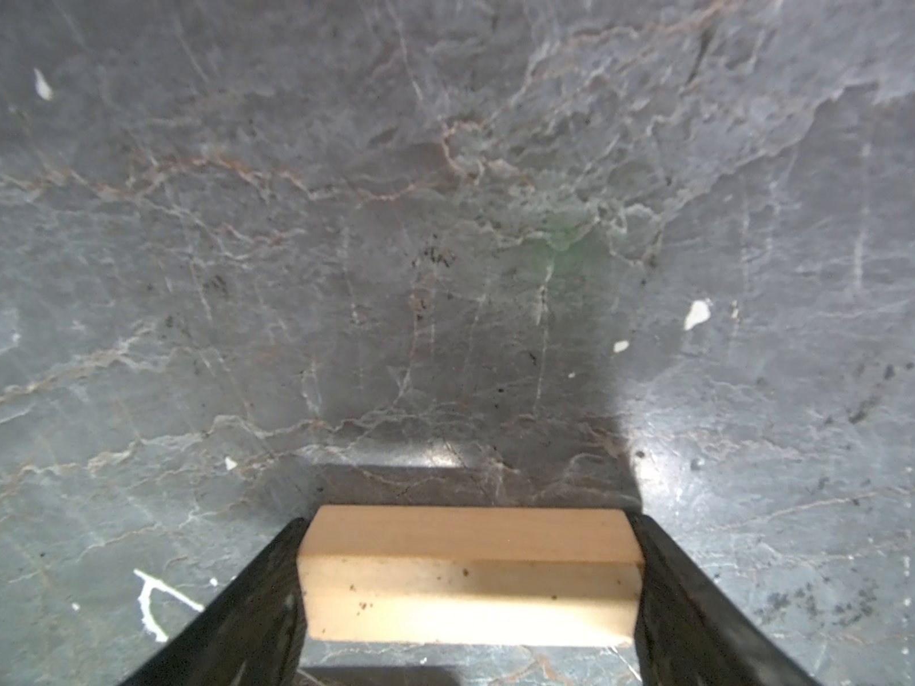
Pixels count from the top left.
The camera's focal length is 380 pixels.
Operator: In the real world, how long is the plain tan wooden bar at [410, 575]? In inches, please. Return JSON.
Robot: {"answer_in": 2.9}
